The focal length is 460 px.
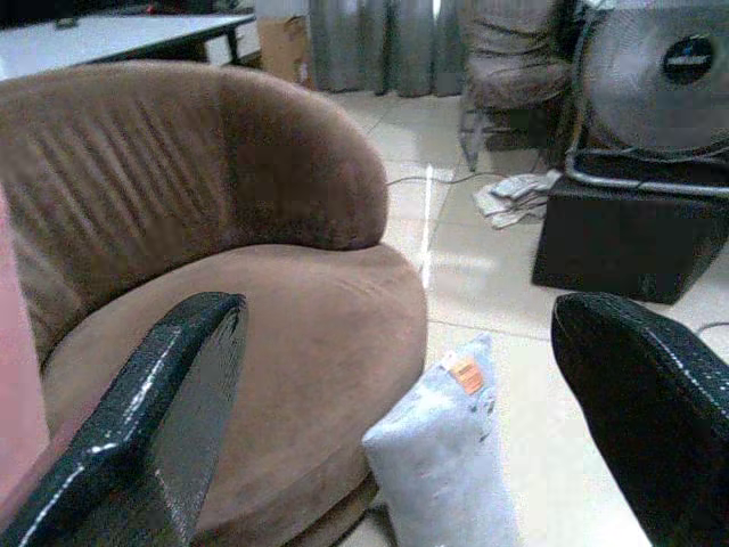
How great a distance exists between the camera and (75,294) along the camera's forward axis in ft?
2.630

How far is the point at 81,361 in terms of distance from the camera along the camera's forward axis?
2.332 ft

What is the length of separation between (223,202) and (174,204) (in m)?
0.091

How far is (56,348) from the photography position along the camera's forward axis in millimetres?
757

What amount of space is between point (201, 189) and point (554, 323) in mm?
880

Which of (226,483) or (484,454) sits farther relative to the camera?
(484,454)

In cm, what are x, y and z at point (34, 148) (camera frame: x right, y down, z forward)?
(-53.1, -19.7, 75.5)

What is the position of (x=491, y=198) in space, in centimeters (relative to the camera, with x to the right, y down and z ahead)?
(48.3, -26.6, 173.7)

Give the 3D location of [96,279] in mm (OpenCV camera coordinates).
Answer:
(-469, 17, 819)

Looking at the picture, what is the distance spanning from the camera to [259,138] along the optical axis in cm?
87.8

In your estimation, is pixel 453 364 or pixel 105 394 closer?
pixel 105 394

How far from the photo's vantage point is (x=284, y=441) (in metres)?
0.572

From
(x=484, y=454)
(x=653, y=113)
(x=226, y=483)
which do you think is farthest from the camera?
(x=653, y=113)

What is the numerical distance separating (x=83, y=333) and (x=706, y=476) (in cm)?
87.3

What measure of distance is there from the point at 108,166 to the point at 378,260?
20.02 inches

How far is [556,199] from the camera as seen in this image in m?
1.196

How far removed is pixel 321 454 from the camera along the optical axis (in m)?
0.581

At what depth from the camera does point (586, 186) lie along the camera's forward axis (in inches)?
46.53

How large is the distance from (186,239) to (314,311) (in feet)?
1.122

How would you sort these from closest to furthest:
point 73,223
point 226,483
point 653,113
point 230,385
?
point 230,385, point 226,483, point 73,223, point 653,113

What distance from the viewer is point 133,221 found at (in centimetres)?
84.2

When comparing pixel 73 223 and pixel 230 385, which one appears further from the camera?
pixel 73 223

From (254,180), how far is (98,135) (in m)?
0.274
